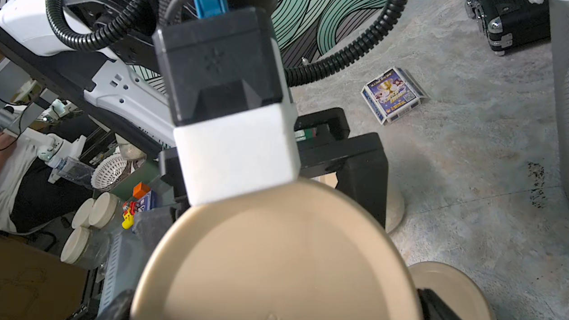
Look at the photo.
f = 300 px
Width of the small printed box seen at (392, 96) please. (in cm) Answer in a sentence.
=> The width across the small printed box seen at (392, 96) works out to 8.9 cm.
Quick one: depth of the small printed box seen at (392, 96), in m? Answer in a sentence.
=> The distance from the camera to the small printed box seen at (392, 96) is 0.542 m.
